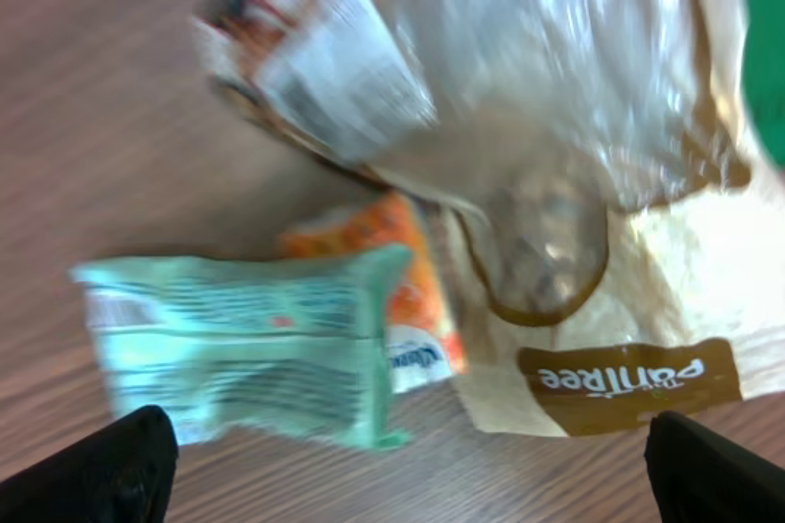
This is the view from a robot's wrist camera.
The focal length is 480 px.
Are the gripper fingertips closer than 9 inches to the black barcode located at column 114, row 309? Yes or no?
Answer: Yes
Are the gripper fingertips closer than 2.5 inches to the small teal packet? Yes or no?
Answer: No
